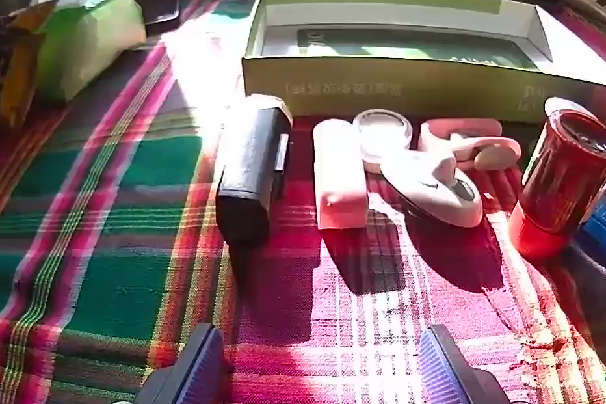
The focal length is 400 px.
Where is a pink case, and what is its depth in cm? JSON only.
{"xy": [341, 196], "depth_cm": 14.1}
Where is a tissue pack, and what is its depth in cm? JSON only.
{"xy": [88, 35], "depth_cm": 22.7}
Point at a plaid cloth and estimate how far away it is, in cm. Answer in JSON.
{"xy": [41, 267], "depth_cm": 14.2}
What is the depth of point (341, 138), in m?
0.158
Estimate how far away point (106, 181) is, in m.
0.177
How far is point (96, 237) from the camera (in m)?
0.154
